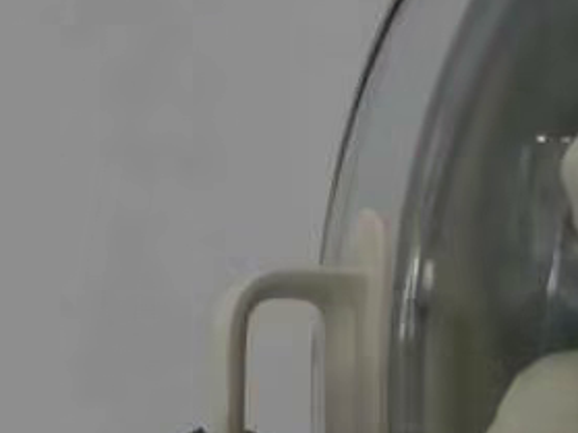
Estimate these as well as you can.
**Question:** Depth reading at the spot at (148, 34), in metres? Number only.
**Answer:** 0.562

**Question:** what depth is the spot at (566, 398) at
Use metres. Number only.
**Answer:** 0.260

**Question:** what depth is the spot at (309, 262) at
Use metres. Number only.
**Answer:** 0.550

